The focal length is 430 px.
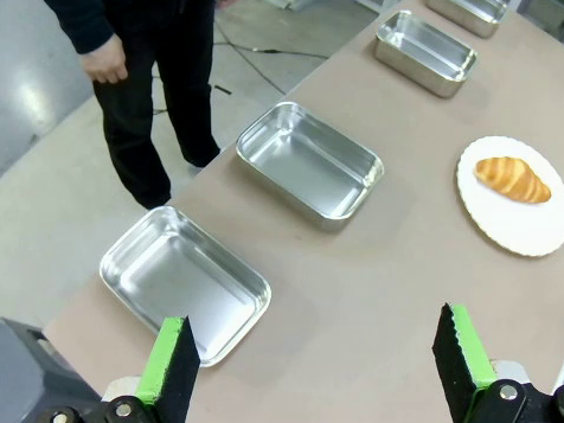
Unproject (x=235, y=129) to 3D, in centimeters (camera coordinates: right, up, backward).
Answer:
(-19.7, 34.4, -178.2)

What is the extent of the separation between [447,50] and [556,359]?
0.595 metres

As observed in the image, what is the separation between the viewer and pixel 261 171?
55.5 centimetres

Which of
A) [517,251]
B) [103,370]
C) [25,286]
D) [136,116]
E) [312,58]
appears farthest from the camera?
[312,58]

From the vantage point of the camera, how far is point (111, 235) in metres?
1.523

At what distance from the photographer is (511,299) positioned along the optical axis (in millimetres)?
555

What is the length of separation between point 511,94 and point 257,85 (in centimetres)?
132.6

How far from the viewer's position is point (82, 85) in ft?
6.056

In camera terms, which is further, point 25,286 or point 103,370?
point 25,286

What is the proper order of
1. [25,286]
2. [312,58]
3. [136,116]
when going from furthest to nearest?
[312,58] > [25,286] > [136,116]

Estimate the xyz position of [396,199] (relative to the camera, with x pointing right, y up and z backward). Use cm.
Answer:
(16.8, 1.7, -61.8)

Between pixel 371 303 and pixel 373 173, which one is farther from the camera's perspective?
pixel 373 173

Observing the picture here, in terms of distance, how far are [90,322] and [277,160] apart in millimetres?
343

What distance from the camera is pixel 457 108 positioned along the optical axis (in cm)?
72.4

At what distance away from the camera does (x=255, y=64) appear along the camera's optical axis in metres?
1.975

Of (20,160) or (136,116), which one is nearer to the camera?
(136,116)

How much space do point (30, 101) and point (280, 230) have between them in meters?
1.801

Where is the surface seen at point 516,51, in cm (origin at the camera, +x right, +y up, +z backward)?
(53.5, 36.5, -83.7)

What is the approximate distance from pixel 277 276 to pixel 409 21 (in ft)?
1.879

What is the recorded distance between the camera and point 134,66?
91.4 centimetres

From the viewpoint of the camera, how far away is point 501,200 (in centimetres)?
62.3

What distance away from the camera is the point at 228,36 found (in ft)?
6.756

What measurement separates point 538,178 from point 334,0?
2.024 m
